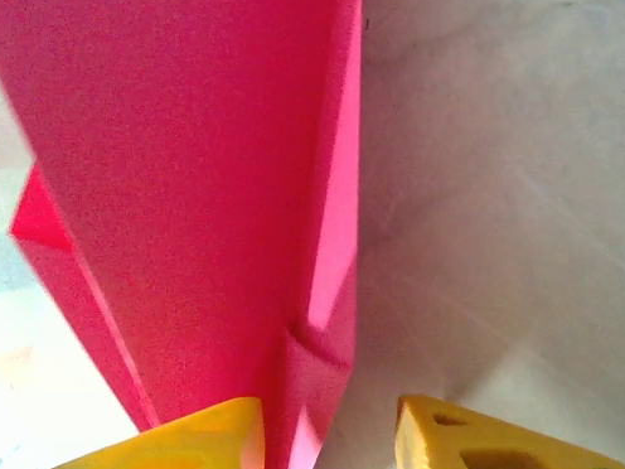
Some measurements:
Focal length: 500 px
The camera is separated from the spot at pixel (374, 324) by 10.7 cm.
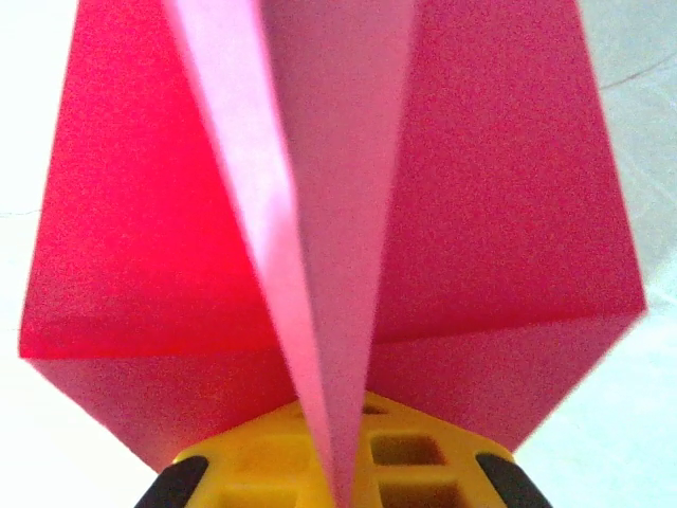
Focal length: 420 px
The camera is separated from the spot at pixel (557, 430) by 9.5 cm.
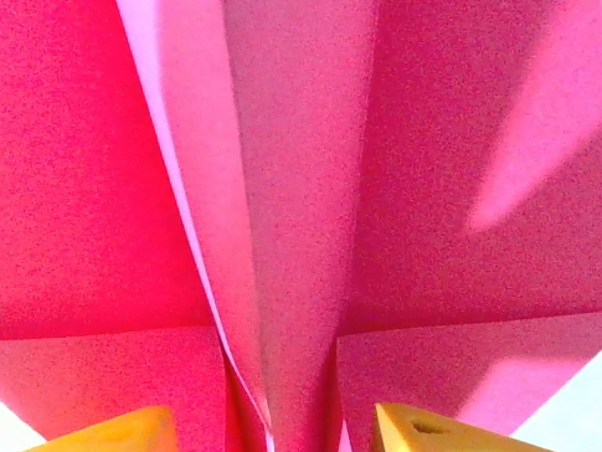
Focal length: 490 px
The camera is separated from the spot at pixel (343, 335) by 8.8 cm.
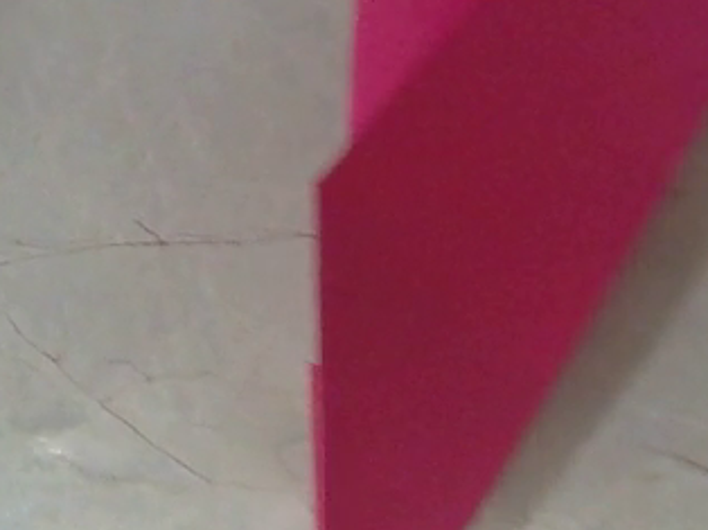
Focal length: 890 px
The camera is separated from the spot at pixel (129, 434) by 19.1 cm.
